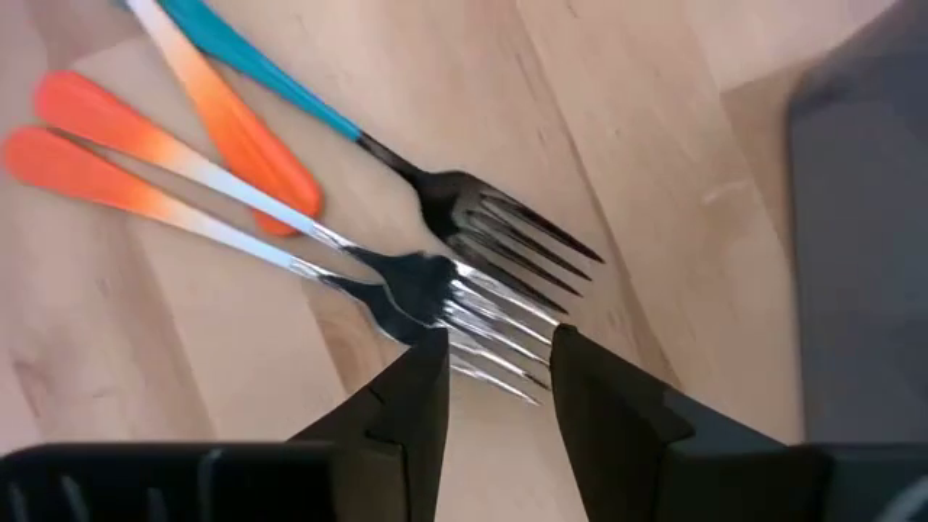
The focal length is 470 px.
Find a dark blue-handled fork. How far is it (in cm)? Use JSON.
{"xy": [469, 208], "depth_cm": 13.9}
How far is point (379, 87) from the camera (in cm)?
14.2
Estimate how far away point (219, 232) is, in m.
0.139
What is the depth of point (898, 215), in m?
0.138
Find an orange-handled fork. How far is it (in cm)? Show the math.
Pixel: (263, 161)
Edge pixels: (149, 36), (309, 215)
Size in pixels = sqrt((309 - 149)^2 + (215 - 36)^2) = 240 px
Actual size ≈ 7.5 cm
Depth = focal length * actual size / size in pixels = 470 * 7.5 / 240 = 14.7 cm
